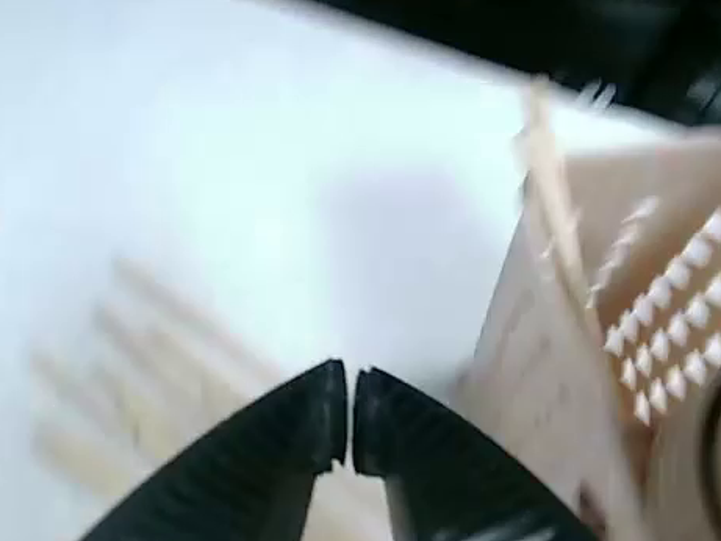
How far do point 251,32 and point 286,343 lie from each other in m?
0.192

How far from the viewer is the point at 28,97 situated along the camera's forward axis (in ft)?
1.278

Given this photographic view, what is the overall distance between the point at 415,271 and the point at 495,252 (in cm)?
4.0

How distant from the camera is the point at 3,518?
0.950 ft

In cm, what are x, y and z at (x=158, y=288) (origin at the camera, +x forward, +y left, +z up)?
(33.7, 9.5, -0.8)

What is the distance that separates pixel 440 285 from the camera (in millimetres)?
337

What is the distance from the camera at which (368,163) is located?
0.368 metres

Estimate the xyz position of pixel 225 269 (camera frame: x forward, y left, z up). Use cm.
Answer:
(34.1, 6.4, 0.0)

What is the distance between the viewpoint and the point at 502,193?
0.360 metres

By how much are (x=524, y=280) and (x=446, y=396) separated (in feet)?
0.373

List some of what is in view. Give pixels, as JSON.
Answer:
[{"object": "basket", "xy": [662, 300]}]

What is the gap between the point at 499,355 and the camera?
25.0 centimetres

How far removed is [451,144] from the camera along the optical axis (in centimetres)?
37.3

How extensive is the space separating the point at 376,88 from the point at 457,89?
4.4cm

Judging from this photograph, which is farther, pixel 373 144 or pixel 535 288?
pixel 373 144

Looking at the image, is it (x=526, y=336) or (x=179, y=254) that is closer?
(x=526, y=336)

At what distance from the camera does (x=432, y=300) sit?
33.3cm
